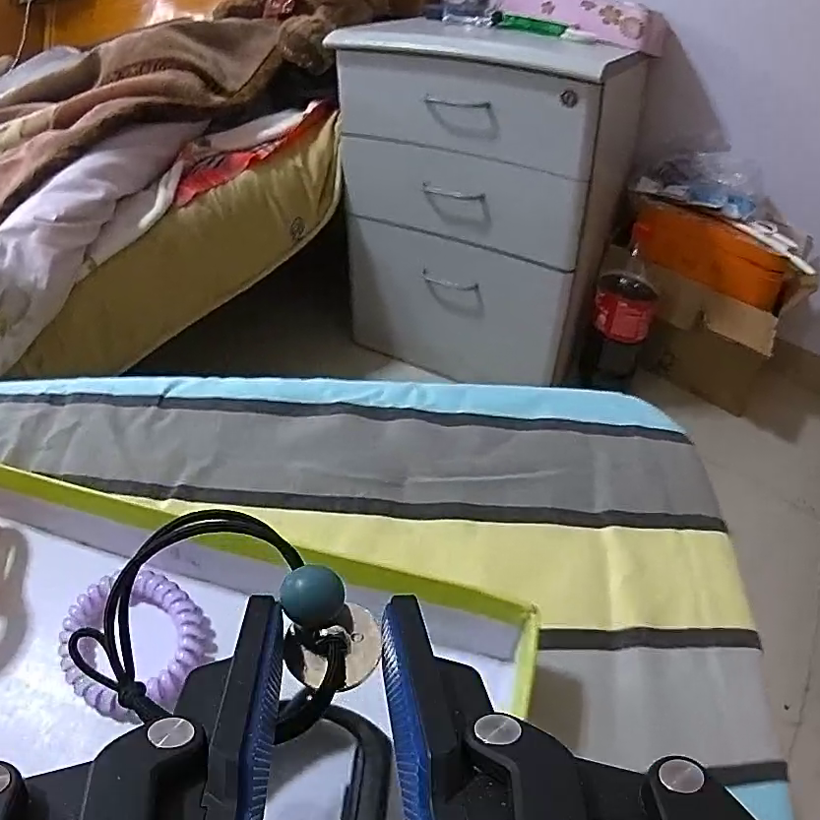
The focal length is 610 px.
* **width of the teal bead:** 13 mm
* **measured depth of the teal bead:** 116 mm
